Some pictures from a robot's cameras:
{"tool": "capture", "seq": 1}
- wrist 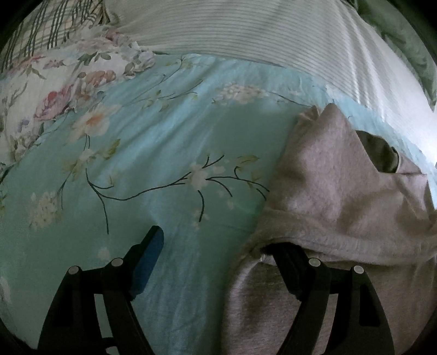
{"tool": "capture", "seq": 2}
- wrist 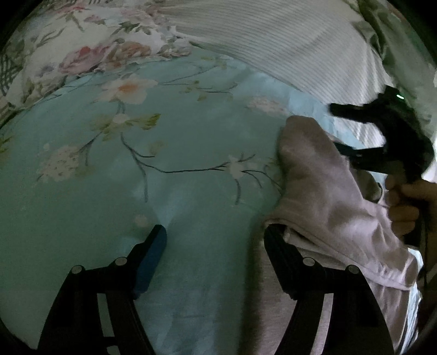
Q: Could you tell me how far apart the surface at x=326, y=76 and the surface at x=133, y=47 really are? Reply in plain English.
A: They're about 47.0 cm apart.
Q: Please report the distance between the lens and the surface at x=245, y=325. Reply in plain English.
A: It's roughly 8.4 cm from the lens.
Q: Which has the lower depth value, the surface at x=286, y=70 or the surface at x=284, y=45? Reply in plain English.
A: I'd say the surface at x=284, y=45.
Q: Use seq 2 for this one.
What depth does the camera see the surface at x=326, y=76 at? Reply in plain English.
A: That's 29.3 cm.
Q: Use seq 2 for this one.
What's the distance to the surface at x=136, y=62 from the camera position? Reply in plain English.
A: Looks like 23.9 cm.
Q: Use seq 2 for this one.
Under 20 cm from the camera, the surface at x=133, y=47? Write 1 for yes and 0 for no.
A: 0
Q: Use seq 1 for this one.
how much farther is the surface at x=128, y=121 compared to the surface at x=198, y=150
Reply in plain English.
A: Estimated 2.6 cm.
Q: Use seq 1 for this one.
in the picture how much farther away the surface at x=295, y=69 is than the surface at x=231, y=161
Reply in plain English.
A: 13.0 cm more distance.
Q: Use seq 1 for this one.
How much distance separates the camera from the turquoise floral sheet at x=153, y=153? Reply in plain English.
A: Its depth is about 16.8 cm.
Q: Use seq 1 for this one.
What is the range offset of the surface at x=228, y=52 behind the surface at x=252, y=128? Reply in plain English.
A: 11.7 cm.
